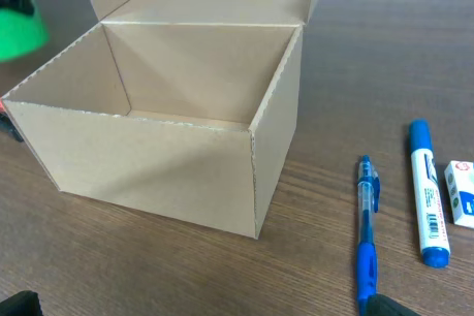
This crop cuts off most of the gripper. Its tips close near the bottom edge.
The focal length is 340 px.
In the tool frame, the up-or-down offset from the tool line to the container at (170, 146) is 6 mm up.
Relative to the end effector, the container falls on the left.
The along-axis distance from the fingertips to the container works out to 128 mm.
